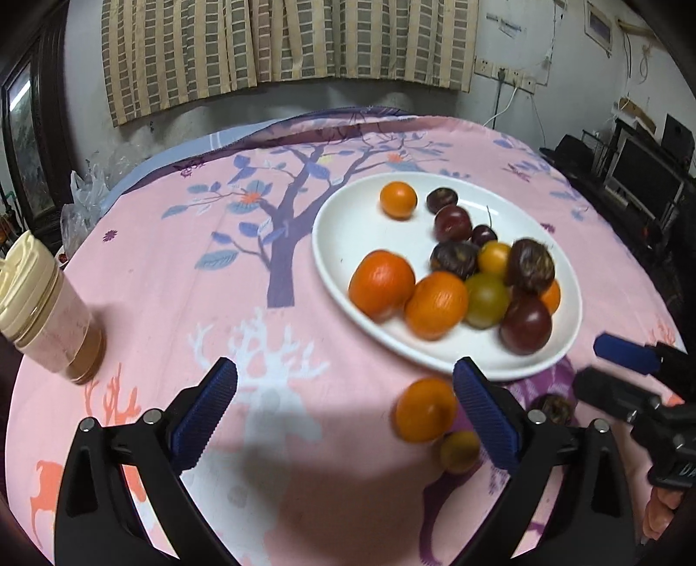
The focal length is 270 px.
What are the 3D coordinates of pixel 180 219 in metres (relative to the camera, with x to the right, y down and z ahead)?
(-0.204, -0.084, 0.282)

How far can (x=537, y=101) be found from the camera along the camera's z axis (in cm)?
76.1

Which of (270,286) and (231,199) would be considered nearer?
(270,286)

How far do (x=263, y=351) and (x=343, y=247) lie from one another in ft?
0.362

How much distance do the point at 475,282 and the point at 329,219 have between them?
0.133 metres

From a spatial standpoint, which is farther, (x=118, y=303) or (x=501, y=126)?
(x=501, y=126)

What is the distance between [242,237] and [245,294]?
0.264 feet

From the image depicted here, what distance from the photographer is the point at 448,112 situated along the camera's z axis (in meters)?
0.870

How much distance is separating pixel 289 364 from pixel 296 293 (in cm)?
6.0

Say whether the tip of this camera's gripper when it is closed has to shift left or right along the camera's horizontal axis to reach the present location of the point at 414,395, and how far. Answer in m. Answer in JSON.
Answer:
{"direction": "right", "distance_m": 0.039}

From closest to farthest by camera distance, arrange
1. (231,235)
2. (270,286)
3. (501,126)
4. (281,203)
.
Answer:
(270,286) < (231,235) < (281,203) < (501,126)

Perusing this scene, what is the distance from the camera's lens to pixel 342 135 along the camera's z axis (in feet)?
1.547

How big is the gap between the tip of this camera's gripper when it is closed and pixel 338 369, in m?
0.043

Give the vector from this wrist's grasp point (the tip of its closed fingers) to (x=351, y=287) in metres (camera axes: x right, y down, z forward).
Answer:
(0.004, -0.034, 0.030)

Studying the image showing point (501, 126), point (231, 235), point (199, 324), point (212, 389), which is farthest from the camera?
point (501, 126)

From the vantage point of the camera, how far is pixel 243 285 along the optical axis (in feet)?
0.709

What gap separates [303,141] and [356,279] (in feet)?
1.333

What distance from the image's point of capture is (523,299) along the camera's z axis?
0.511 ft

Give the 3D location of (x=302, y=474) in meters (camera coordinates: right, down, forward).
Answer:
(-0.024, 0.107, 0.125)

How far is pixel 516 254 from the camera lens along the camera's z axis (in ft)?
0.515

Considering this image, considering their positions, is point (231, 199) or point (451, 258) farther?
point (231, 199)

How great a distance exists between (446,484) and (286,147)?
48.1 centimetres

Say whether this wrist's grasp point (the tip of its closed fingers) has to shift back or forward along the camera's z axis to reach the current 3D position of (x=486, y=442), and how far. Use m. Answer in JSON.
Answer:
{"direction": "back", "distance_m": 0.058}

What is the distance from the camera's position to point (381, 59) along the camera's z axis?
0.667m

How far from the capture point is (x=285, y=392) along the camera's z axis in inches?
6.23

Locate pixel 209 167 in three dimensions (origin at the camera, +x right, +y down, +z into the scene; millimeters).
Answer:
(-222, -196, 372)

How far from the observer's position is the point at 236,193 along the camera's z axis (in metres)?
0.317
